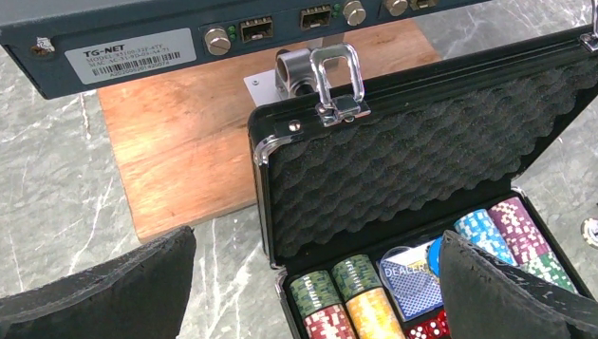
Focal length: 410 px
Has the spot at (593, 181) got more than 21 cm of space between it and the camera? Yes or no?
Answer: Yes
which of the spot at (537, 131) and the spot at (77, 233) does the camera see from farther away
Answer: spot at (77, 233)
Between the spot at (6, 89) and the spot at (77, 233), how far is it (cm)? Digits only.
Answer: 22.0
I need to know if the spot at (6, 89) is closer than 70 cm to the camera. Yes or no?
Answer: Yes
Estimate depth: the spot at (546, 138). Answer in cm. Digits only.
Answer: 39.2
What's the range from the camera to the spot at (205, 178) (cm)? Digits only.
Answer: 46.8
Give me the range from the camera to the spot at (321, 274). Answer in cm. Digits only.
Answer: 38.6
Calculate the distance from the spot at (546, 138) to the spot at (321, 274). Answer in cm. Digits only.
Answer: 26.3
